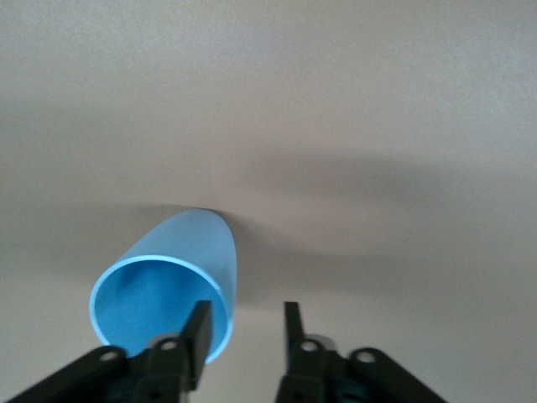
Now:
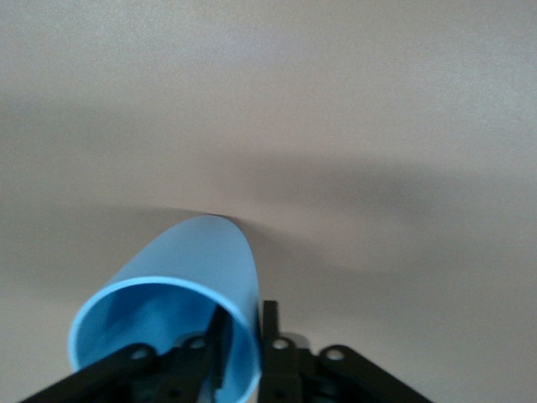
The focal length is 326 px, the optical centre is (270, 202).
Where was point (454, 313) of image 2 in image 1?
[412, 289]
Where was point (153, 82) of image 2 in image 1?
[154, 102]
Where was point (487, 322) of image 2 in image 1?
[441, 297]
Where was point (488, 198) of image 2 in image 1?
[435, 191]
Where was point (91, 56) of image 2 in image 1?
[102, 83]
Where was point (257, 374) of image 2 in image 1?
[235, 327]
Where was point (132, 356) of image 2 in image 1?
on the gripper
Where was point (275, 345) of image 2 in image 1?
on the gripper
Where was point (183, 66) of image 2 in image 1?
[177, 89]
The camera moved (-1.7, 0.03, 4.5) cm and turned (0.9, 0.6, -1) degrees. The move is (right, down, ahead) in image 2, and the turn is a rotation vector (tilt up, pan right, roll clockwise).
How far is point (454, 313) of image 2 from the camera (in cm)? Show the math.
Same point in image 1: (412, 289)
Lens distortion: small
Without the rotation = (412, 289) rotated by (-0.9, -0.6, 1) degrees = (407, 297)
Parallax in x = 407 − 454 = -47 px
Pixels from centre = 407 − 270 = 137 px
Depth = (focal length × move right − pixels from centre × move ahead) / parallax = (326 × (-1.7) − 137 × 4.5) / (-47) = (-554.2 − 616.5) / (-47) = -1170.7 / (-47) = 24.9 cm
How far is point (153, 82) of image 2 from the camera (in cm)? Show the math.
Same point in image 1: (154, 102)
Lens distortion: small
Without the rotation = (154, 102) rotated by (-0.9, -0.6, 1) degrees = (152, 105)
Parallax in y = 105 − 82 = 23 px
Pixels from centre = 105 − 202 = -97 px
Depth = (focal length × move down − pixels from centre × move ahead) / parallax = (326 × 0.03 − (-97) × 4.5) / 23 = (9.78 − (-436.5)) / 23 = 446.28 / 23 = 19.4 cm
